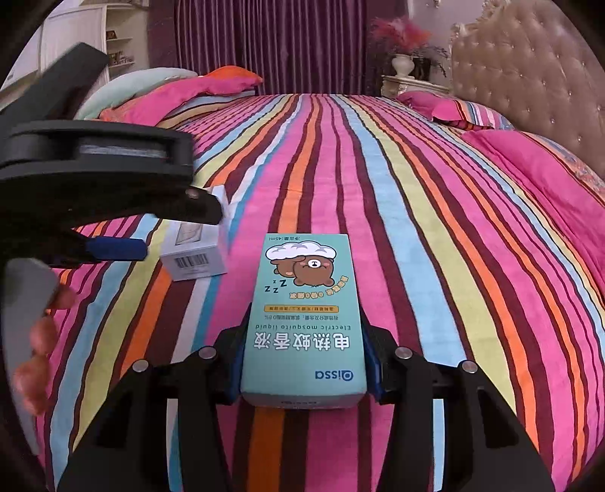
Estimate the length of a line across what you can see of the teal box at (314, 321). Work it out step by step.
Actual span: about 4.6 cm
Endpoints: (249, 321), (361, 321)
Span in pixels = 361 - 249 = 112 px
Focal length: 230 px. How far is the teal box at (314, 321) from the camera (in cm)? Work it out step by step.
Depth = focal length * actual span / span in pixels = 230 * 4.6 / 112 = 9.4 cm
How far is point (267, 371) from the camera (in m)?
0.074
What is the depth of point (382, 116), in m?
0.601
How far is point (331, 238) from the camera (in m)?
0.126
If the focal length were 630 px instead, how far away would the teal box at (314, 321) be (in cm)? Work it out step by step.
Depth = focal length * actual span / span in pixels = 630 * 4.6 / 112 = 25.9 cm
